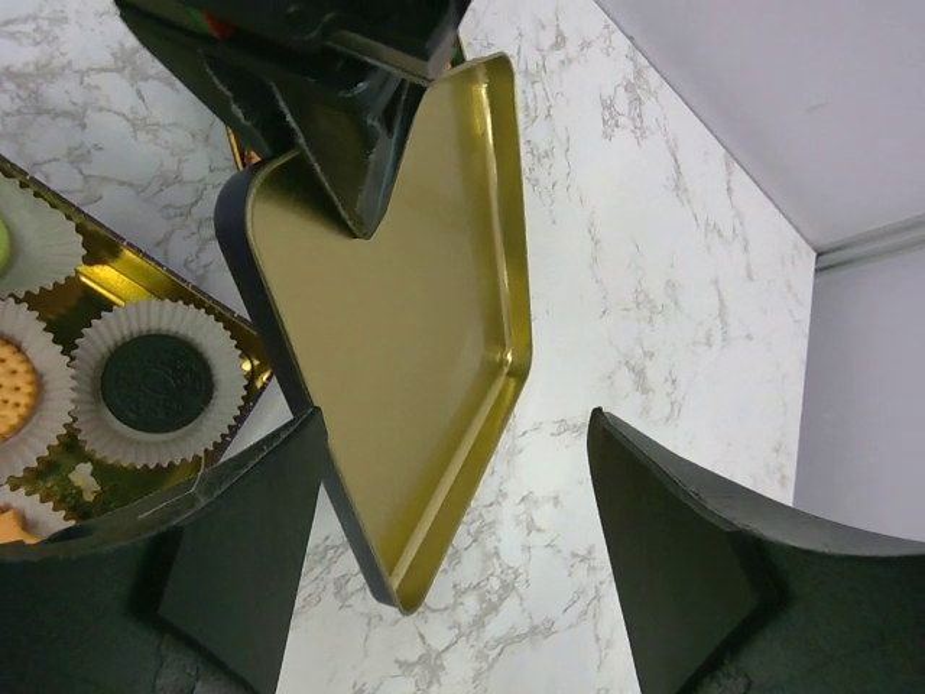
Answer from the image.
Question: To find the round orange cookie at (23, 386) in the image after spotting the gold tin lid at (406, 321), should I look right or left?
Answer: left

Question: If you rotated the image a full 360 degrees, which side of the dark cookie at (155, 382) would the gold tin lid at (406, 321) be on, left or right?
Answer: right

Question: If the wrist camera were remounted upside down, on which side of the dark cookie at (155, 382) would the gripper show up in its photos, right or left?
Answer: left

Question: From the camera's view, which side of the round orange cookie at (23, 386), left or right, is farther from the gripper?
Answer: left

